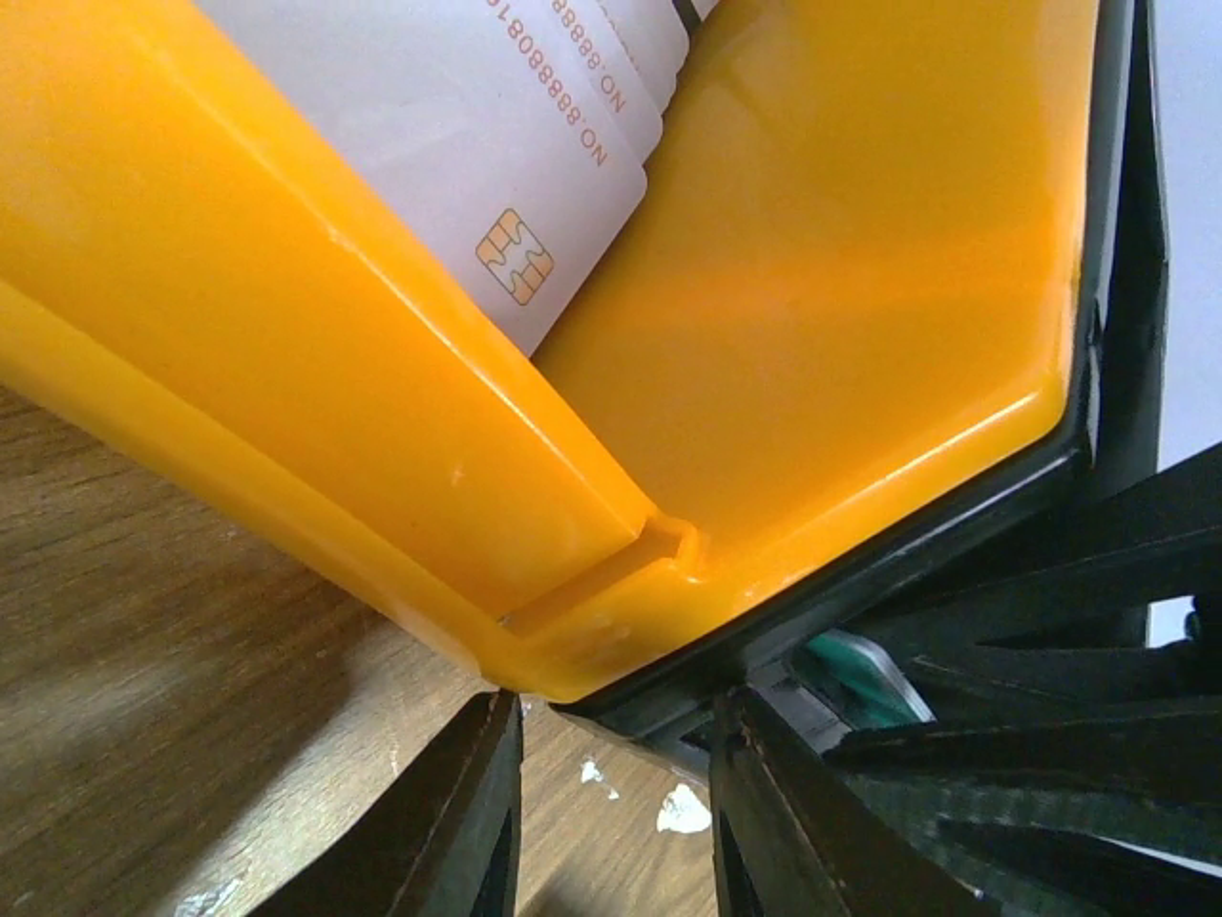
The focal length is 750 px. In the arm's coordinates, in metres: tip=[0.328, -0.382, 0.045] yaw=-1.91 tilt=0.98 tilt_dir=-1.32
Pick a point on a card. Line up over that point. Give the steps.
Card: pixel (461, 106)
Where the gripper would land: (614, 735)
Error right in the image ≈ -0.015 m
Error up in the image ≈ 0.079 m
Image right, in the arm's axes = (cos(yaw), sin(yaw)) = (cos(-1.91), sin(-1.91)) = (-0.333, -0.943)
Image up, in the arm's axes = (-sin(yaw), cos(yaw)) = (0.943, -0.333)
Move = error right · image right + error up · image up = -0.015 · (-0.333, -0.943) + 0.079 · (0.943, -0.333) = (0.079, -0.012) m
Target = tip + move = (0.328, -0.382) + (0.079, -0.012) = (0.407, -0.394) m
Distance to move = √(0.079² + (-0.012)²) = 0.080 m
Lined up before the move (within 0.02 m)? 0.080 ≥ 0.02, so no
